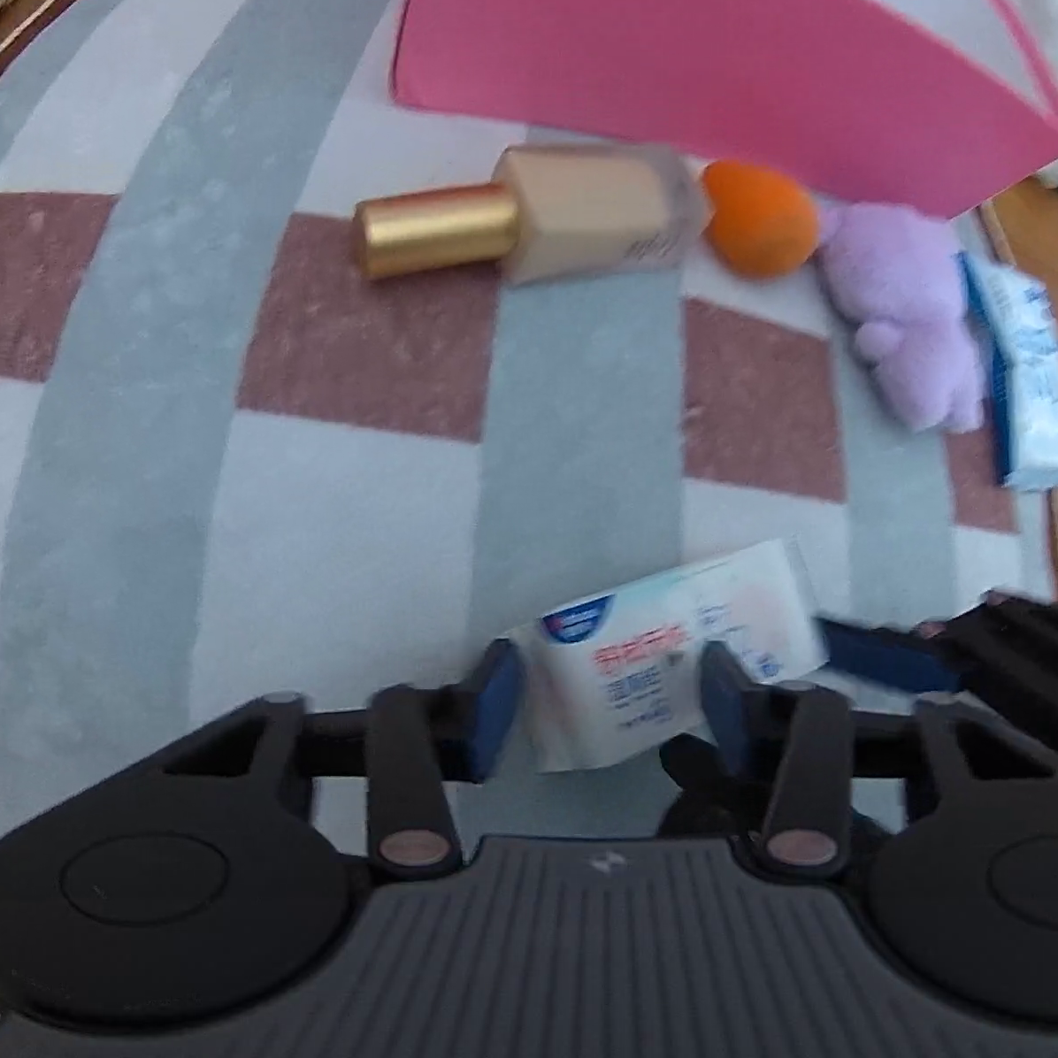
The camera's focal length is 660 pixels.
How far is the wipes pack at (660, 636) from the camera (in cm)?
17.2
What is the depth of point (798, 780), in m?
0.073
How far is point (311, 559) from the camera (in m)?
0.160
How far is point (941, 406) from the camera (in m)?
0.233
